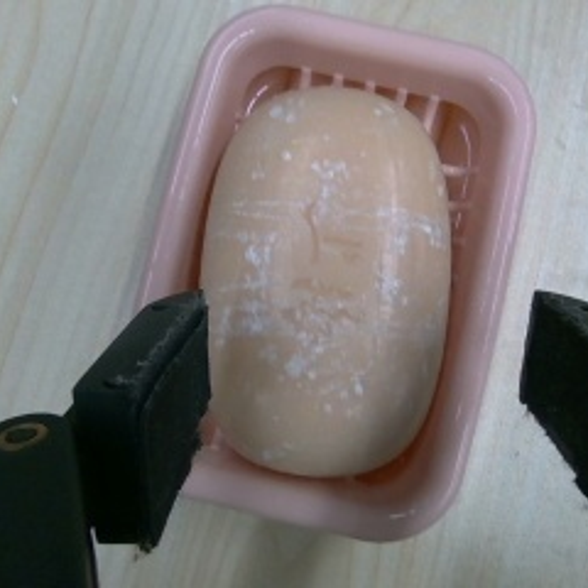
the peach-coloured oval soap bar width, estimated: 5.6 centimeters.
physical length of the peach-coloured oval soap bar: 8.9 centimeters.
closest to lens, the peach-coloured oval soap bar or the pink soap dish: The peach-coloured oval soap bar.
